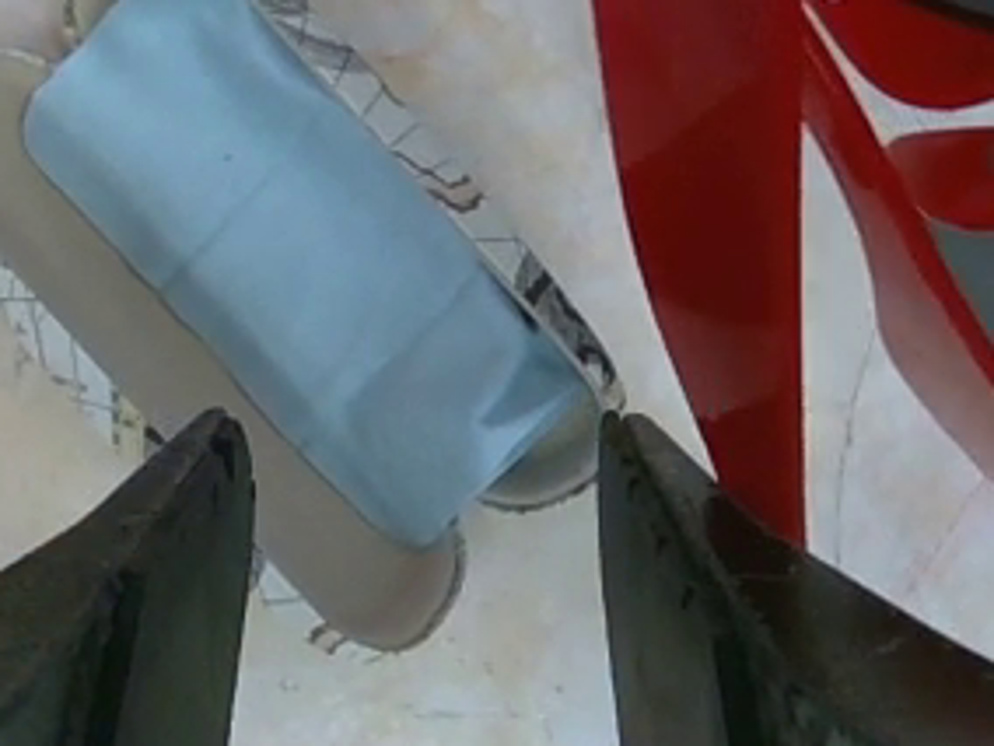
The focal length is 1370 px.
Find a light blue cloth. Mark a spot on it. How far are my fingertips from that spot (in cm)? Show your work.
Where the fingertips would meet: pixel (425, 452), depth: about 14.9 cm
Light blue cloth: pixel (183, 131), depth: about 31.0 cm
Ahead = object depth - fingertip depth = 31.0 - 14.9 = 16.1 cm
Right of the fingertips: about -5.4 cm
Down from the fingertips: about -5.2 cm
Straight-line distance = sqrt(ahead^2 + right^2 + down^2) = sqrt(16.1^2 + (-5.4)^2 + (-5.2)^2) = 17.8 cm
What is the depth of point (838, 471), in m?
0.334
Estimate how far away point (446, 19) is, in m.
0.333
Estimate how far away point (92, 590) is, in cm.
9.6
